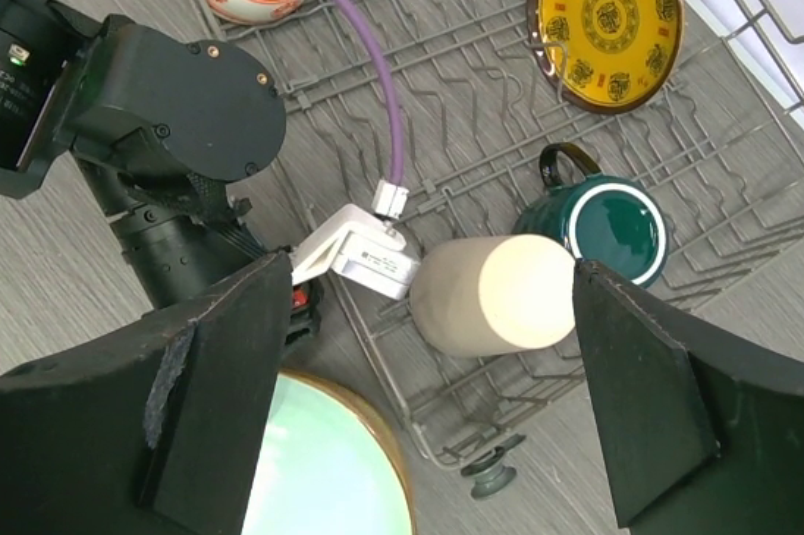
- Which side border of the image, right or left, has more space between it and the dark teal mug?
- left
- To move the dark teal mug farther from the frame's centre, would a right or left pan of the camera help?
- left
